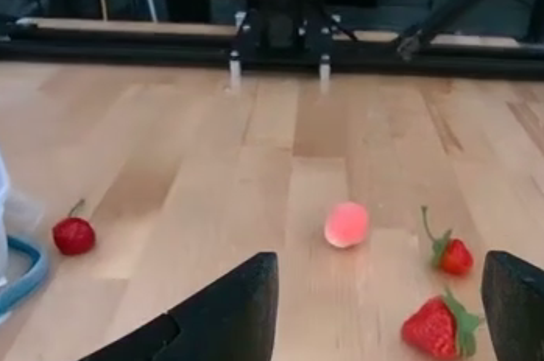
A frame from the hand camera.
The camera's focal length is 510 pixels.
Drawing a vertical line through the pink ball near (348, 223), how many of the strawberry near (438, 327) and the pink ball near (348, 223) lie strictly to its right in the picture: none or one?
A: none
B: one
B
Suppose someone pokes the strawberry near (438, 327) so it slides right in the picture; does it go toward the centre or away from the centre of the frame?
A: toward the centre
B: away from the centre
B
